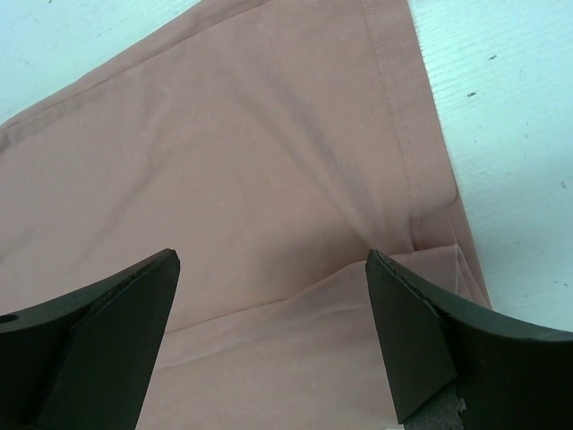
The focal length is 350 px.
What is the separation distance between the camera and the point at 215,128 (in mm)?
249

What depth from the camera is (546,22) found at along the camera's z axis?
7.37 inches

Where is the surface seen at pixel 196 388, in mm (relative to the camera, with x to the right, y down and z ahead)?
(-76, 141, 293)

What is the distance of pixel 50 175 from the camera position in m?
0.295

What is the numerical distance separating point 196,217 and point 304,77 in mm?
126

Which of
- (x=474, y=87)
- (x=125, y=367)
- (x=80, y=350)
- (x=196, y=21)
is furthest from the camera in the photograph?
(x=196, y=21)

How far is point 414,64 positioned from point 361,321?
0.554 ft

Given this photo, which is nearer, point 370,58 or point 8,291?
point 370,58

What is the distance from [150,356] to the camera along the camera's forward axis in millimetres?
122

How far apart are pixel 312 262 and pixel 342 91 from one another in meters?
0.115

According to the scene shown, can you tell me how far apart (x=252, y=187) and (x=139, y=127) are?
0.101 meters

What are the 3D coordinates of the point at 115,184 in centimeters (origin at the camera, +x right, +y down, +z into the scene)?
(-13.8, -2.8, 27.9)

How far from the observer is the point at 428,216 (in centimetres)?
22.0

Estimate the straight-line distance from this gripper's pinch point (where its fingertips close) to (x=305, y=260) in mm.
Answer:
100

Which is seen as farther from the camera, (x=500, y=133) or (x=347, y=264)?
(x=347, y=264)

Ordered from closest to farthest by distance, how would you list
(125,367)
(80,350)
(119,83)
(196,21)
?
(80,350), (125,367), (196,21), (119,83)

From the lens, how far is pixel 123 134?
0.885 ft

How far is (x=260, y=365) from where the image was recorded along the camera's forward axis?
272 mm

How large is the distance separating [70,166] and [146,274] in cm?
22.7

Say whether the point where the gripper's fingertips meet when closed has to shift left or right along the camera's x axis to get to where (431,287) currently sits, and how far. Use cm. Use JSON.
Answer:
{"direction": "right", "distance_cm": 4.9}

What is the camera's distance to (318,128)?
229 millimetres

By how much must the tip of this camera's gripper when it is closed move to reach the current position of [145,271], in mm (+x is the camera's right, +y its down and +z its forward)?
(-41, 1, -34)

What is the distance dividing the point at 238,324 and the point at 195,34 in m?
0.213

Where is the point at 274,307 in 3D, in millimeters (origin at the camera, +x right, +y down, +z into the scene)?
(-9, 65, 259)

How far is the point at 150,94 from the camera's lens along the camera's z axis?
0.845ft

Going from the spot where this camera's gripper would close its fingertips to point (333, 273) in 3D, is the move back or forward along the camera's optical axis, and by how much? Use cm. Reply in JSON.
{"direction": "forward", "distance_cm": 9.3}
